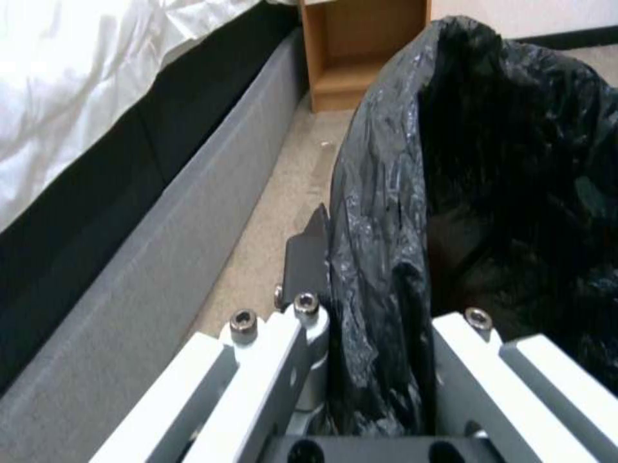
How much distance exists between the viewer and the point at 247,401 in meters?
0.07

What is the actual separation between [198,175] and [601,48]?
1401mm

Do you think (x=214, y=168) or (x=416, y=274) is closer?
(x=416, y=274)

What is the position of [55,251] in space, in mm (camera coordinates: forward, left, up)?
(377, 307, -19)

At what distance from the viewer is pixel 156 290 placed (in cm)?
50.3

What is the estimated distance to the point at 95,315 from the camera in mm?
409

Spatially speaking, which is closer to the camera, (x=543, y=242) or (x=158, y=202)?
(x=543, y=242)

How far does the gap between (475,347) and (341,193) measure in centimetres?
5.7

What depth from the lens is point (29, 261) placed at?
1.144 ft

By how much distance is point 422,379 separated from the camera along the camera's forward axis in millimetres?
94

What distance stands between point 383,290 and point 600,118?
155mm

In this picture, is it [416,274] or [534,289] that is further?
[534,289]

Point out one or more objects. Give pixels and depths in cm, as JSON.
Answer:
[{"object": "black bag", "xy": [450, 193], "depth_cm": 19.2}]

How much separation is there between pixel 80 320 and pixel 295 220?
0.46 metres

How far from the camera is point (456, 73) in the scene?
5.92 inches

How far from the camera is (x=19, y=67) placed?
293 millimetres

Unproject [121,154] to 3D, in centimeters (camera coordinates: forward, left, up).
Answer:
(46.7, 28.0, 8.6)

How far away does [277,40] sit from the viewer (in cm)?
105.9
